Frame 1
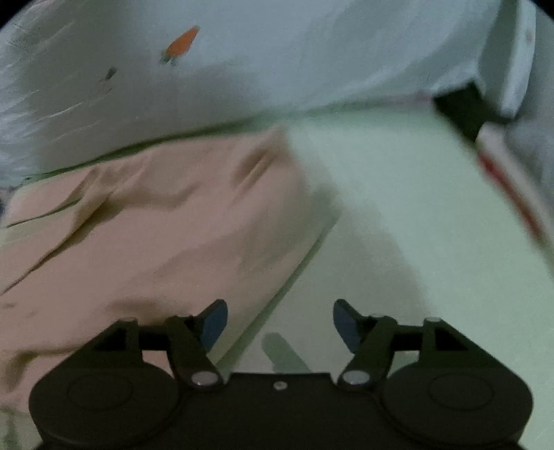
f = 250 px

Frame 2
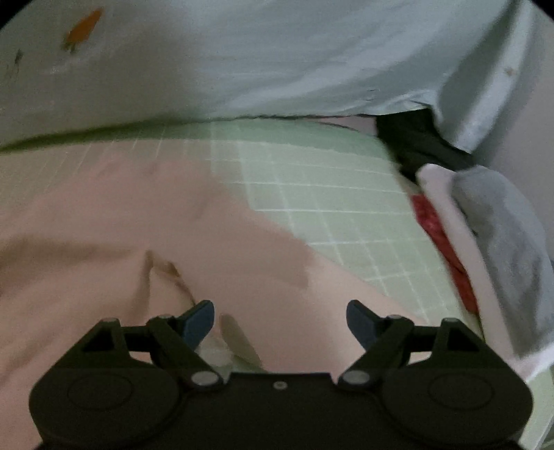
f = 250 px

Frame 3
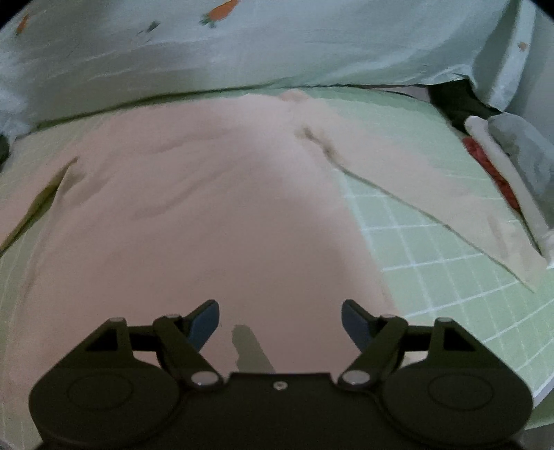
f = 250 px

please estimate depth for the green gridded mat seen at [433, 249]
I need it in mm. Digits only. 232
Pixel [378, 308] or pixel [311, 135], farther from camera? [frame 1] pixel [311, 135]
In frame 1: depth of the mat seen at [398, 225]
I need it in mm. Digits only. 240
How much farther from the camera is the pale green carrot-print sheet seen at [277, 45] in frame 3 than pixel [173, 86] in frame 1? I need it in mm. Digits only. 50
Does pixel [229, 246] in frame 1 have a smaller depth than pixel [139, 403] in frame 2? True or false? False.
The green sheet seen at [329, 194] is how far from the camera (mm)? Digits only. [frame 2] 315
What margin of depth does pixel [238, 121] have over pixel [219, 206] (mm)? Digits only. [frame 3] 105
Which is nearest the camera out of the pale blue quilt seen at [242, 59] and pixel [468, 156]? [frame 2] pale blue quilt seen at [242, 59]
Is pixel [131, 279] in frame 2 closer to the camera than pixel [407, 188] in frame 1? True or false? True.
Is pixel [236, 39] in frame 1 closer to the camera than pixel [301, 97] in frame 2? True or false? True.
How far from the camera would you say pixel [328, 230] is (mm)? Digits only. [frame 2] 276
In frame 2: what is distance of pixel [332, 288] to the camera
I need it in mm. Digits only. 226
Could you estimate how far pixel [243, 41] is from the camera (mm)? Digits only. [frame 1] 264
